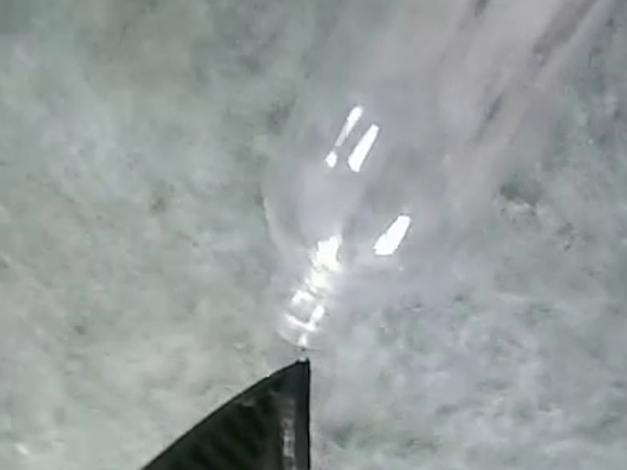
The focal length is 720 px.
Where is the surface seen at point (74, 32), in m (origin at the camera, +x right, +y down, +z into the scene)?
(-0.050, -0.042, 0.161)

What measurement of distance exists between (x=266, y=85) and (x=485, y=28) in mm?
49

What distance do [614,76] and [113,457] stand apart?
162mm

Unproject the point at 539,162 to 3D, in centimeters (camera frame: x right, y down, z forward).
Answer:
(5.3, -1.7, 16.7)

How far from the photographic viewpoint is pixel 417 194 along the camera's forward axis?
17.1 centimetres

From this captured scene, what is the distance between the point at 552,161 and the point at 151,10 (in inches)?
3.72

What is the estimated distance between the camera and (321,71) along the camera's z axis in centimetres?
16.1

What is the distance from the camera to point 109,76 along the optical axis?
0.164m

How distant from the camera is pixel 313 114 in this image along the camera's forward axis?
165mm

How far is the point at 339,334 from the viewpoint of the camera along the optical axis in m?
0.186

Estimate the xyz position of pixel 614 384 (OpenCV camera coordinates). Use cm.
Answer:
(8.3, 4.1, 19.0)

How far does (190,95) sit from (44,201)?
43 mm

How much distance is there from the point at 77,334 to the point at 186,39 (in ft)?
0.260

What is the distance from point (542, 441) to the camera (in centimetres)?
19.8

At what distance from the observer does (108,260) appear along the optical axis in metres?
0.181

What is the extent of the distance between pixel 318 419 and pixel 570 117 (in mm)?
102

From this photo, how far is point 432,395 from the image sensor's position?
193mm

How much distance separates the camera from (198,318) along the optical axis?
0.610 feet
